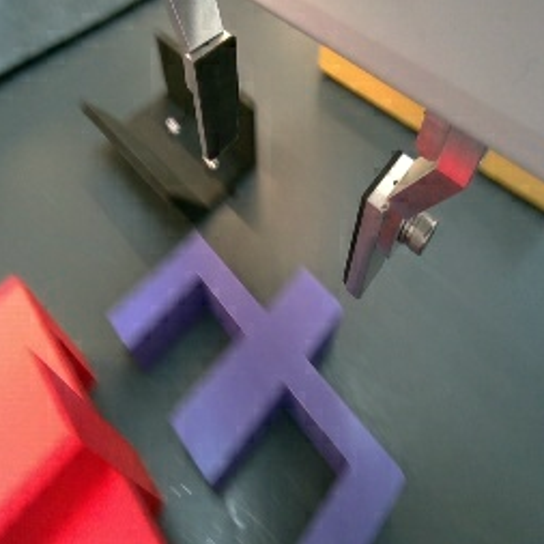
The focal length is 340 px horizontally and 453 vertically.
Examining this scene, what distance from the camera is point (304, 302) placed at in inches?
7.76

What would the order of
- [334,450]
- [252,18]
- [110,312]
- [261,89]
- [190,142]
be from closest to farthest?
[334,450], [110,312], [190,142], [261,89], [252,18]

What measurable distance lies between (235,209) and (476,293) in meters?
0.182

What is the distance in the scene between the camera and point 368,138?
30.6cm

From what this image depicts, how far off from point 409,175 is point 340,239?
15.2 centimetres

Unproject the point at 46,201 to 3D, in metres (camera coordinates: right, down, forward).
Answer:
(-0.188, -0.044, 0.274)

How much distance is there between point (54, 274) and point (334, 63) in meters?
0.286

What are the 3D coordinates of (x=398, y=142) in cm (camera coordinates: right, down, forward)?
(11.5, -8.8, 30.4)

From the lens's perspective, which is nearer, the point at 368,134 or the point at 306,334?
the point at 306,334

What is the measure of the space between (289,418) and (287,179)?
0.492 ft

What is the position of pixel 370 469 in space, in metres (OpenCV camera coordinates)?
(0.046, 0.070, 0.158)

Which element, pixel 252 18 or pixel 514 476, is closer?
pixel 514 476

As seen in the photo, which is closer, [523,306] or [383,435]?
[383,435]

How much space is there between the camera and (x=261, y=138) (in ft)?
1.004

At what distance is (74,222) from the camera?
26.3 cm

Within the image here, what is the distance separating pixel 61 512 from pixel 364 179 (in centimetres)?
25.8

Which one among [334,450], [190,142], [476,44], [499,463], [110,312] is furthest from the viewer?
[190,142]

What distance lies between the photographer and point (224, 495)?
0.590 ft

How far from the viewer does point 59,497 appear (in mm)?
103

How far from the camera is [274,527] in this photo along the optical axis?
0.174 metres

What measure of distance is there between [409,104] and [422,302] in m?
0.145

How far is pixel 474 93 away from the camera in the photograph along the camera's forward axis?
0.058 metres

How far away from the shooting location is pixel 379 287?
237 mm
